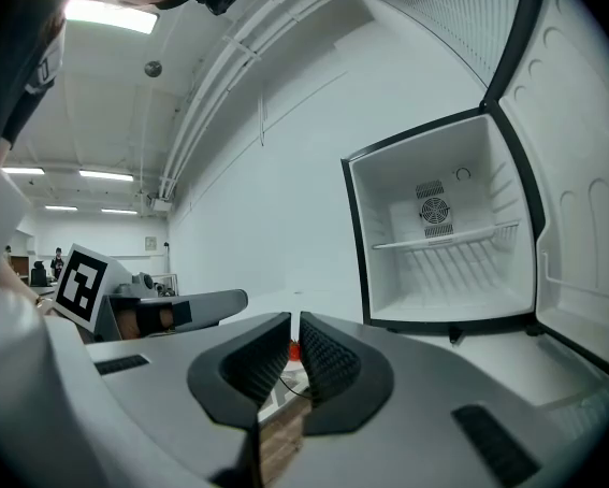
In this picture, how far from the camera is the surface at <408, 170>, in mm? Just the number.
420
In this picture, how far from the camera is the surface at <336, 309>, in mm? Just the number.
634
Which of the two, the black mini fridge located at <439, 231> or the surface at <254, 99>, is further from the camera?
surface at <254, 99>
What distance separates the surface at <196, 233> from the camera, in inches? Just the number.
100.3
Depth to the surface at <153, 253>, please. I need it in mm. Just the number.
5023
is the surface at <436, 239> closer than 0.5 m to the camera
yes
